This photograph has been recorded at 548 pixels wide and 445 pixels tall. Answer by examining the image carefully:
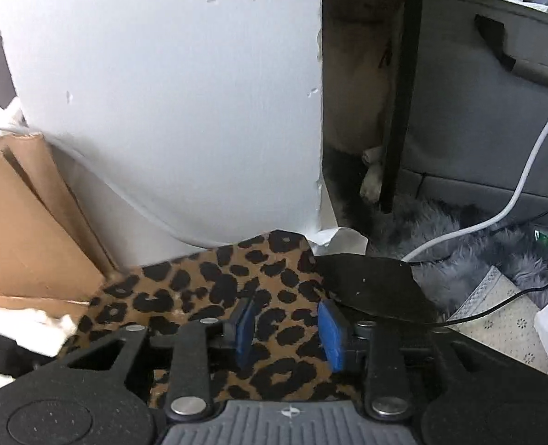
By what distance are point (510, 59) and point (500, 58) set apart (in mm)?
12

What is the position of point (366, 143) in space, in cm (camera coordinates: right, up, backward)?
(13.8, 12.0, -49.8)

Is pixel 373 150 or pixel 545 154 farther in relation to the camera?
pixel 373 150

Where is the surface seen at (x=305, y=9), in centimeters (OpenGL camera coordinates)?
(1.7, 13.4, -18.7)

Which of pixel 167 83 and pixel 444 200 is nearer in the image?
pixel 167 83

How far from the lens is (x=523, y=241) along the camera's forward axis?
0.37m

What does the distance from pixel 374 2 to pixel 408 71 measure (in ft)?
0.76

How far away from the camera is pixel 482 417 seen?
0.154 feet

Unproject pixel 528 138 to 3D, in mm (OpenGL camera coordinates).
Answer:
(330, 114, -352)

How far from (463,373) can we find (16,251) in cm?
37.3

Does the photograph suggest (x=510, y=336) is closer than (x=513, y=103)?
Yes

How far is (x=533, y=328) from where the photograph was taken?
25.6 cm

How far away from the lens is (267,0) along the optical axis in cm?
18.3

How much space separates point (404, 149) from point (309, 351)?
0.32 m

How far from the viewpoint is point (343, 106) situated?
47.7cm

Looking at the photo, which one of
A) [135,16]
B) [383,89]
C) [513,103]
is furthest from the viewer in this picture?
[383,89]

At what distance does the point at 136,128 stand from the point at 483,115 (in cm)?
39.4

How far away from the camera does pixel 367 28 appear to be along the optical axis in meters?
0.46

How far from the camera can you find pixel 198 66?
210 millimetres

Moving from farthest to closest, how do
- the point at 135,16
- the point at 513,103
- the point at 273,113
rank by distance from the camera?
1. the point at 513,103
2. the point at 273,113
3. the point at 135,16

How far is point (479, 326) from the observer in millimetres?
282

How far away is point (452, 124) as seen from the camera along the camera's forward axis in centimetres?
38.7

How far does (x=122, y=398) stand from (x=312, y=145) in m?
0.22
